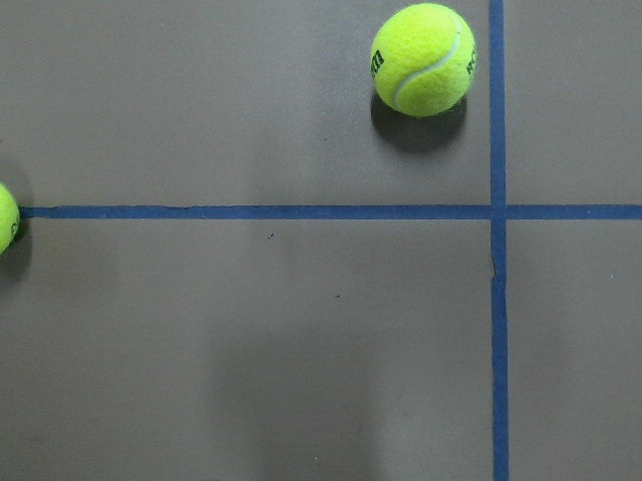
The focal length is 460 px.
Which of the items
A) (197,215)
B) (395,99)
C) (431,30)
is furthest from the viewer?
(197,215)

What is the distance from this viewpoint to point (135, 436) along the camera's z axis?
340 millimetres

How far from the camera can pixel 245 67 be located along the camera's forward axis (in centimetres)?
35.1

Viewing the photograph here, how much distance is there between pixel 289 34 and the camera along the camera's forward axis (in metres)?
0.35

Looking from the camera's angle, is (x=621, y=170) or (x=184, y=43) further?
(x=184, y=43)

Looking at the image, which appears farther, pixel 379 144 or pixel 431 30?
pixel 379 144

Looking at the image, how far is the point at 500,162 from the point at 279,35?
0.615ft

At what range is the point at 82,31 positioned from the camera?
37.0cm

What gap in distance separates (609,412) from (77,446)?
1.228ft

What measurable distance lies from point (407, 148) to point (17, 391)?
34.6 cm

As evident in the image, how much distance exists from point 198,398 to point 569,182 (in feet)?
0.99

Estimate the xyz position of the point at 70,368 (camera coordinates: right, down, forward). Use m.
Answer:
(-0.190, 0.098, 0.350)

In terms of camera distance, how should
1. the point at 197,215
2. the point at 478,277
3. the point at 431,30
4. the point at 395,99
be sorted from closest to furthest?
the point at 431,30, the point at 395,99, the point at 478,277, the point at 197,215

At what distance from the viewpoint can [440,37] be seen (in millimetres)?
269

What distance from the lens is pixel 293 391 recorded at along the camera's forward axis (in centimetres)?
32.8

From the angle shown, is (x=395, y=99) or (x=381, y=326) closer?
(x=395, y=99)

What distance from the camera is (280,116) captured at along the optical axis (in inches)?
13.57

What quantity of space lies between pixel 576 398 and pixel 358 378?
143 mm

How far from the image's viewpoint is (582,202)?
314 mm

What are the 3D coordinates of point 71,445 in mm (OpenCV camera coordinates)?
(-187, 154, 345)

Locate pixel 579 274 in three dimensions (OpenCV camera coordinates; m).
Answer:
(0.172, 0.024, 0.311)

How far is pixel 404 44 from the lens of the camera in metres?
0.27

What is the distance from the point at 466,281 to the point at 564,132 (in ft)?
0.40
